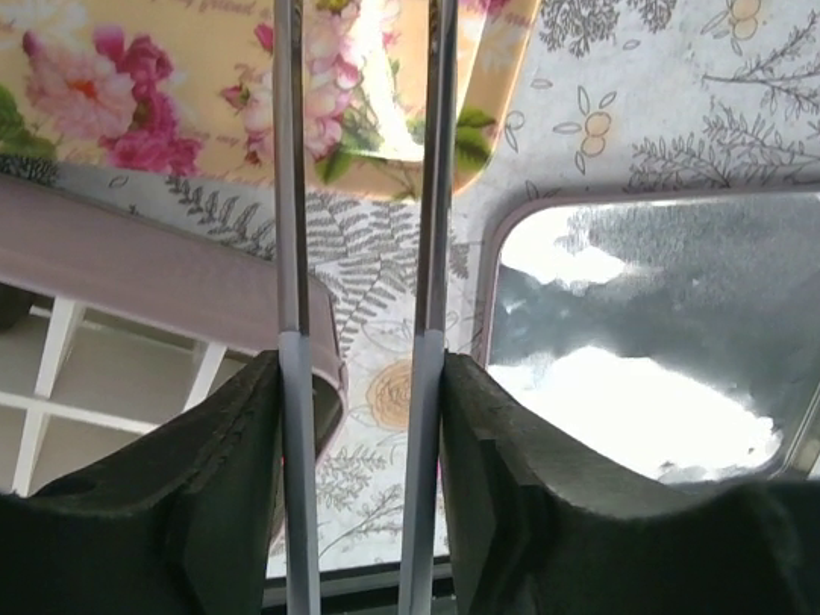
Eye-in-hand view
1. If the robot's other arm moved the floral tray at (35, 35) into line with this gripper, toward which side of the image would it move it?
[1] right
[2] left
[1] right
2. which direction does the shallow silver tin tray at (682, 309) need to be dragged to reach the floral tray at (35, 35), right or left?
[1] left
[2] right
[1] left
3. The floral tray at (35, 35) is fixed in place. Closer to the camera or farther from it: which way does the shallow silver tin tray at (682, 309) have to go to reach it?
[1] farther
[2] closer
[2] closer
